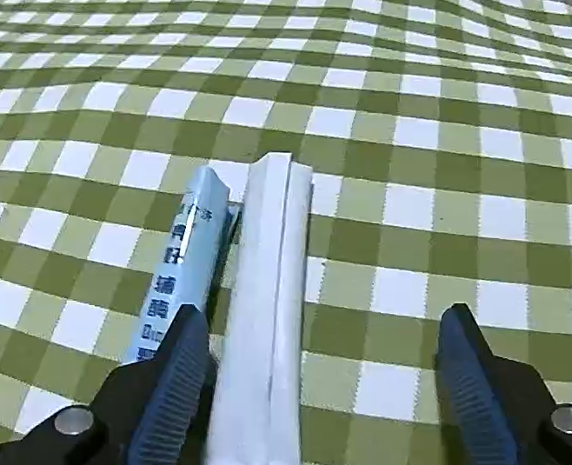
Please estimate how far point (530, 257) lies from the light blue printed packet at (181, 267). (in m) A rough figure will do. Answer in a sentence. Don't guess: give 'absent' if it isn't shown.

I get 0.10 m.

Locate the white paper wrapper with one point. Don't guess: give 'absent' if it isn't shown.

(259, 319)

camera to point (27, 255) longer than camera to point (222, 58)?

No.

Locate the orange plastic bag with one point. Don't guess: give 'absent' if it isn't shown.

absent

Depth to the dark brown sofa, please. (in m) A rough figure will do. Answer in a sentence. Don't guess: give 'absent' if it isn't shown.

absent

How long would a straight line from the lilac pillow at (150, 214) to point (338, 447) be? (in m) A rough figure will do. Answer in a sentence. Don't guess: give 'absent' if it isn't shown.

absent

